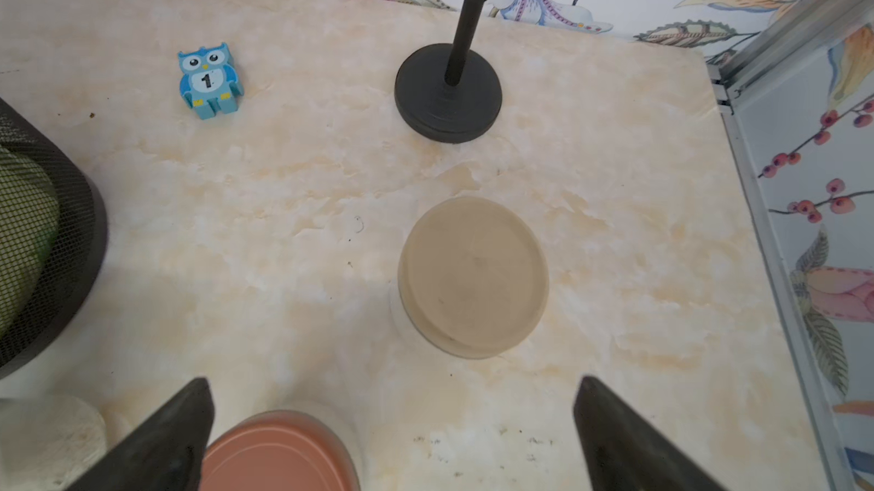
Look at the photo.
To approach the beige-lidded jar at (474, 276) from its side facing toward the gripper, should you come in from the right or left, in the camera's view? left
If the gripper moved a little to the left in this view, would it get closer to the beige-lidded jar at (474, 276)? no
